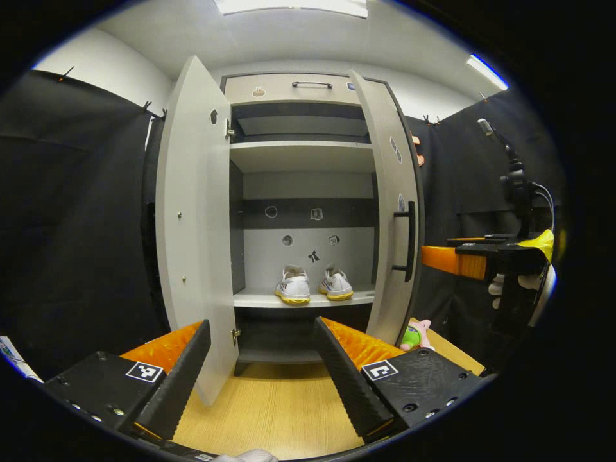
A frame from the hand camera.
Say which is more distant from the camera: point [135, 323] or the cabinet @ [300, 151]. point [135, 323]
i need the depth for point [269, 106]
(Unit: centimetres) approximately 45.3 centimetres
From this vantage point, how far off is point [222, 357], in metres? approximately 0.346 metres
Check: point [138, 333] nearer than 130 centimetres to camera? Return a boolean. true
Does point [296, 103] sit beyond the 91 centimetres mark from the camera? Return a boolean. false
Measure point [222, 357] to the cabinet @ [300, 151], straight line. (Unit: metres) approximately 0.603 metres
